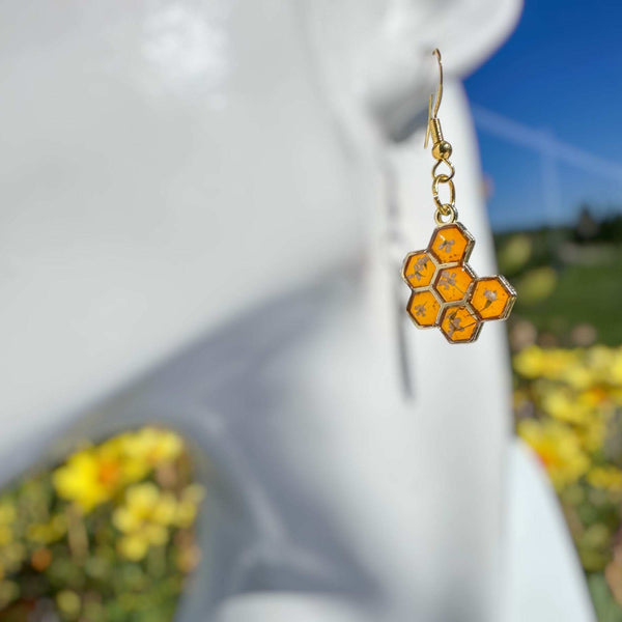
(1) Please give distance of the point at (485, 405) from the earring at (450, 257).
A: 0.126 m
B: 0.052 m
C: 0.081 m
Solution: A
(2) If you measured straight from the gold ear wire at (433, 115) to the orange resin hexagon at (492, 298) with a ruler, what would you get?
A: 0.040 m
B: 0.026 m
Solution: A
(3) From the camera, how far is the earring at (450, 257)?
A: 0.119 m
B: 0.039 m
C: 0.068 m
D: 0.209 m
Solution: D
